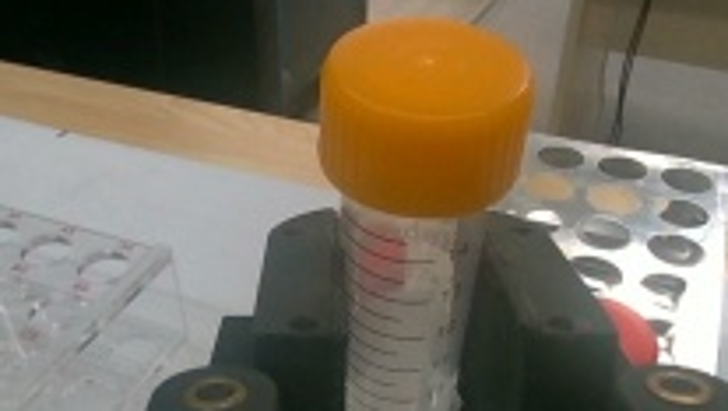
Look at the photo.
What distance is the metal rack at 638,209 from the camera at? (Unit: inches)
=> Close to 10.8 inches.
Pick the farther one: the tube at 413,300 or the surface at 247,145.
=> I'd go with the surface at 247,145.
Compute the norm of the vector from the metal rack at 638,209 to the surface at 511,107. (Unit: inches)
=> It's about 8.7 inches.
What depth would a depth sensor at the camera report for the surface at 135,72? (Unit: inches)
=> Maybe 58.5 inches.
